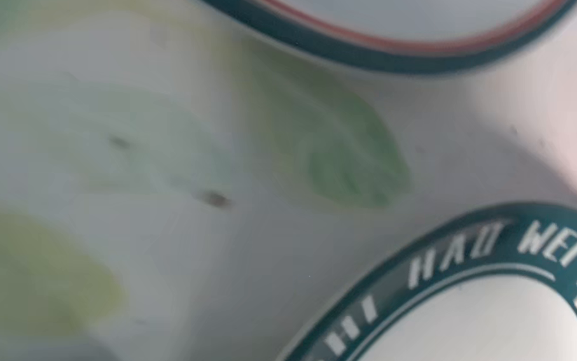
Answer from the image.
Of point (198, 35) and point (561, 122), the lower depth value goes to point (198, 35).
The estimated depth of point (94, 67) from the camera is 9.2 cm.
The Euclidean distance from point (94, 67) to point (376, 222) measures 6.7 cm.
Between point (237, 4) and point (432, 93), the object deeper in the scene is point (432, 93).
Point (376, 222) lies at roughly 11.2 cm from the camera.
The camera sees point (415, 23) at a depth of 9.9 cm.
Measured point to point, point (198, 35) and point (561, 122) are 11.5 cm apart.
